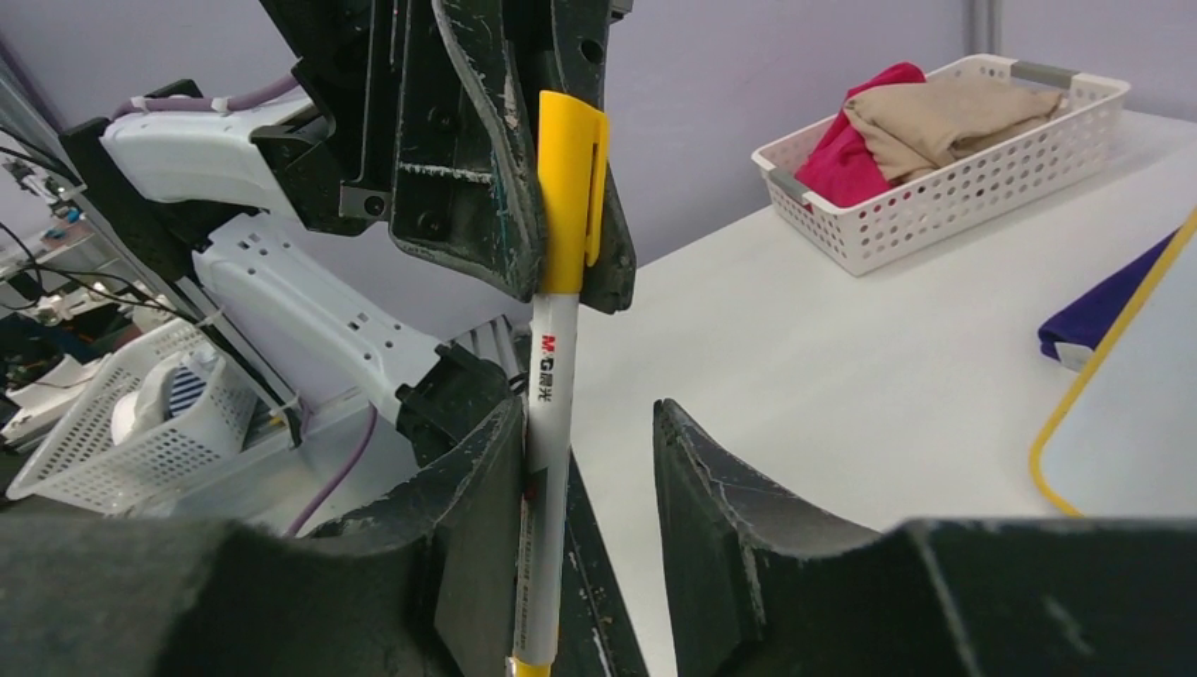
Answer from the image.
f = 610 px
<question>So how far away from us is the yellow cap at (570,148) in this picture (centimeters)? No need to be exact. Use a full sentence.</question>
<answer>In camera coordinates, the yellow cap at (570,148) has a depth of 13 centimeters.</answer>
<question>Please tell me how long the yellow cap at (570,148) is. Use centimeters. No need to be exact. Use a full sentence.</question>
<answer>Measured end to end, the yellow cap at (570,148) is approximately 4 centimeters.</answer>
